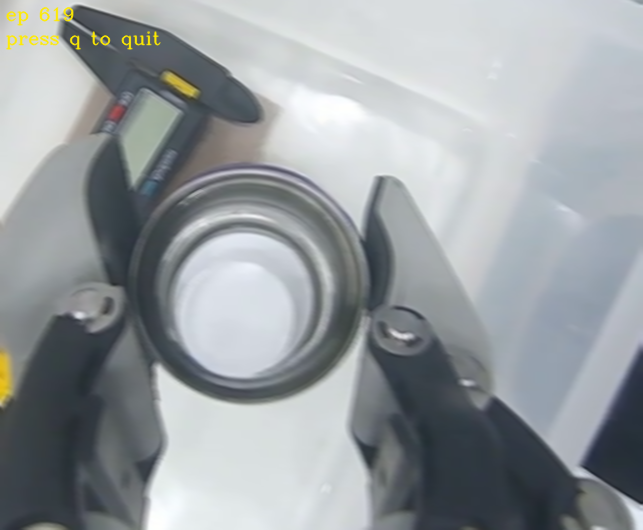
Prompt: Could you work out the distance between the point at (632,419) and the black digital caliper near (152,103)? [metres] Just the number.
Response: 0.759

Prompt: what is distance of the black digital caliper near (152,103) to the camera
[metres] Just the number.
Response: 0.174

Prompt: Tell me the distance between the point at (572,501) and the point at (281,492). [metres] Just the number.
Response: 0.155

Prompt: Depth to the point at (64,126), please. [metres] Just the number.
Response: 0.189

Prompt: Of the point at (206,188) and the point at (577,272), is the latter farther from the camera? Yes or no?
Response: Yes.

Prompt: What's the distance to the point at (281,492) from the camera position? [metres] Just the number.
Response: 0.221

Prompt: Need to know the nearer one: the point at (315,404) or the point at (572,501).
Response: point at (572,501)

